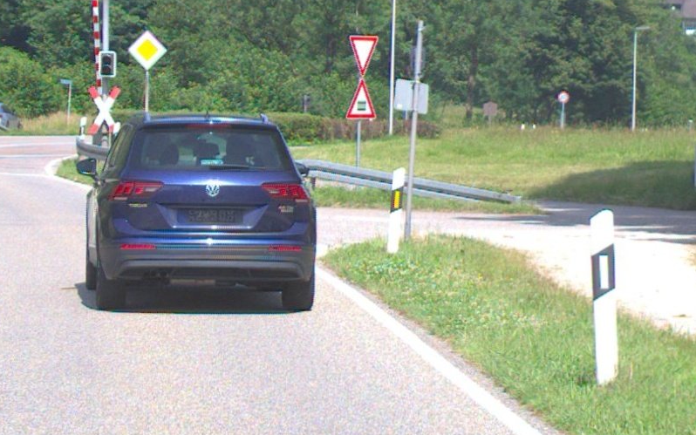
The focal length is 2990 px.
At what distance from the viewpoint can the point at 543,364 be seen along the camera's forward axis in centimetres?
1848

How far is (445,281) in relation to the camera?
93.6 feet

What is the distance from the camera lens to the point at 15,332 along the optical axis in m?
22.5

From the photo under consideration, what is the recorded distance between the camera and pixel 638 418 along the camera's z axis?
1560cm

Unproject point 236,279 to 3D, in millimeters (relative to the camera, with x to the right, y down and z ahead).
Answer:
(-878, 484, 23581)

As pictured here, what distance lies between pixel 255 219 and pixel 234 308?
1817 mm

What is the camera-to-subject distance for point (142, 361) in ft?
65.5

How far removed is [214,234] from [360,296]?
13.1 feet

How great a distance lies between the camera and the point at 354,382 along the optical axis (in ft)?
61.1

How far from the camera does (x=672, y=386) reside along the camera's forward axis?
16581 mm

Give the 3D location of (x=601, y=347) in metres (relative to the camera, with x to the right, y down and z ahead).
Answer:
(1.67, 0.85, 19.81)

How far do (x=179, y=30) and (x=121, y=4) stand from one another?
14.7 m

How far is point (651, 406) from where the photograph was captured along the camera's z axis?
15911 millimetres

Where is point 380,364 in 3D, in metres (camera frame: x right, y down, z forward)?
(0.21, 0.96, 19.74)

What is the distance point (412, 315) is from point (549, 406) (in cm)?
787

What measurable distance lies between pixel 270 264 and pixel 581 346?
375cm

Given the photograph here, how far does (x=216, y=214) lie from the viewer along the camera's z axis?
77.4 ft
